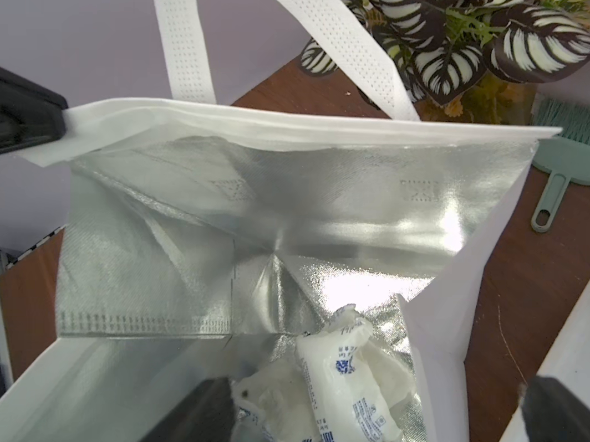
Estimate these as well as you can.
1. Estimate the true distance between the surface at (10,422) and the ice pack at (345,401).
Around 8.2 inches.
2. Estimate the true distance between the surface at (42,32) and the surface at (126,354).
Around 19.6 inches.
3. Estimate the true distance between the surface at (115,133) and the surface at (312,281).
Around 10.7 inches.
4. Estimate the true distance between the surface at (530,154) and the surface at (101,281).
Around 8.9 inches.
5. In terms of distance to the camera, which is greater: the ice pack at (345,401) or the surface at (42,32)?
The surface at (42,32).
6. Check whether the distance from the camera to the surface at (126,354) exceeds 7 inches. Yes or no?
Yes.
